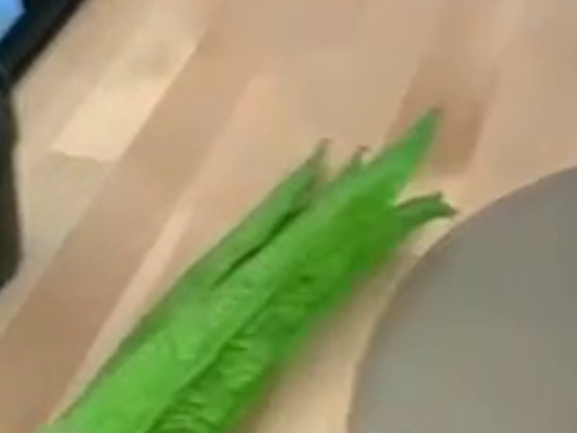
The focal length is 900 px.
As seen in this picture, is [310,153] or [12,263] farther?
[310,153]

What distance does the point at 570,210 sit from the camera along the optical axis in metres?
0.559

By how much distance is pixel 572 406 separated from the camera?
452 mm

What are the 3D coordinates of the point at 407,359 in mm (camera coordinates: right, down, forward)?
(60, 75, 471)

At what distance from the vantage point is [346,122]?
633mm

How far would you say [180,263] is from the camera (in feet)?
1.722

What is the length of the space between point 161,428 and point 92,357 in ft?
0.353

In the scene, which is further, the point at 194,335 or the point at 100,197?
the point at 100,197

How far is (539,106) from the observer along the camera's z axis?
2.115 ft

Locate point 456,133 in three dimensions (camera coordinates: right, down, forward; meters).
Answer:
(0.106, -0.052, 0.621)

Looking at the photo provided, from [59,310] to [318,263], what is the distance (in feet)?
0.514

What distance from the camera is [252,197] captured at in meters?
0.570

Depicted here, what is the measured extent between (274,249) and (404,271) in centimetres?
11.3

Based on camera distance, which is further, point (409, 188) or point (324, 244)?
point (409, 188)

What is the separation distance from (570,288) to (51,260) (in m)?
0.293

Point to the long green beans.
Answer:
(241, 326)

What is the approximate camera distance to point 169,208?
563mm

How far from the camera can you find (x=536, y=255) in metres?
0.531
